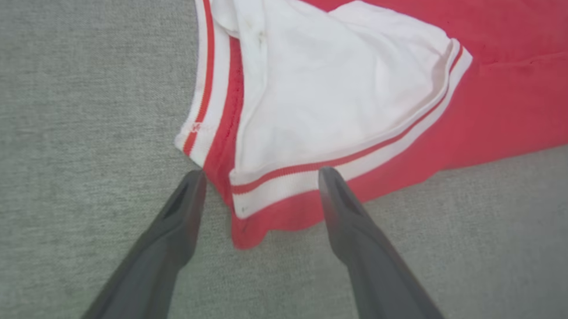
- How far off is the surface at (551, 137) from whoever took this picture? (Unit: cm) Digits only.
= 19.1
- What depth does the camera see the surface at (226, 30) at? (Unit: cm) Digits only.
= 14.3
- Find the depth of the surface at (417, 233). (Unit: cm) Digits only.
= 15.4
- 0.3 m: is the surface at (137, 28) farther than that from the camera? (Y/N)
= N
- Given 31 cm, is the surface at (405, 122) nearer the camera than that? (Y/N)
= Y
